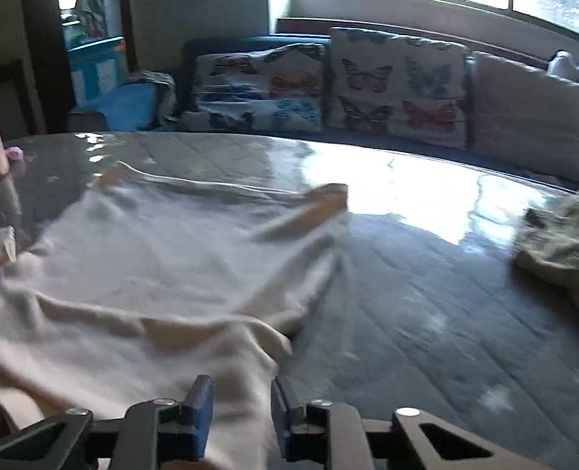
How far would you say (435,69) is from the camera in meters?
1.50

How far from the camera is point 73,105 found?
8.096 ft

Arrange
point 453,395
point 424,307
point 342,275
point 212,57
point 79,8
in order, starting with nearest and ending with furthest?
point 453,395 < point 424,307 < point 342,275 < point 212,57 < point 79,8

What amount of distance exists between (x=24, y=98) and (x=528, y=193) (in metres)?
2.88

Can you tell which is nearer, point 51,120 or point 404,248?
point 404,248

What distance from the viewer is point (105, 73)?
3.05 metres

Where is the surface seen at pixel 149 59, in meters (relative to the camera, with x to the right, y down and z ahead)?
(-0.738, -0.999, 1.959)

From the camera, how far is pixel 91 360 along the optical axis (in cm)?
21.7

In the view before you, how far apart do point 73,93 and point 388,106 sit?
218.8 centimetres

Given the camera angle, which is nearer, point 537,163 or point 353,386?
point 353,386

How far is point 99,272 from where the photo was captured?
301mm

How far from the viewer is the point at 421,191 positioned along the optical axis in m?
0.44

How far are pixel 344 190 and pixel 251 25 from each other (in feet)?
5.79

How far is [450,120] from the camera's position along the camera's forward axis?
5.067 feet

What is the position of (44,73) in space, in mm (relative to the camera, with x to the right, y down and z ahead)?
(-1597, -1174, 2170)

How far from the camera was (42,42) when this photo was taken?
6.776 ft

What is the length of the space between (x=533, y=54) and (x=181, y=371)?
8.816ft

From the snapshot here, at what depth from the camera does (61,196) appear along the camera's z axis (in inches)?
16.81

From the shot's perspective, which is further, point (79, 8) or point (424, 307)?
point (79, 8)

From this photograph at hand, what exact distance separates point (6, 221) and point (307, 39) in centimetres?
165.8

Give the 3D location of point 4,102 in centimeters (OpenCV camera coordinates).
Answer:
(-197.6, -104.1, 220.4)

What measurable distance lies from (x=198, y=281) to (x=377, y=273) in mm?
140

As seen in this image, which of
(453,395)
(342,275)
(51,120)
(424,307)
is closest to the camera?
(453,395)
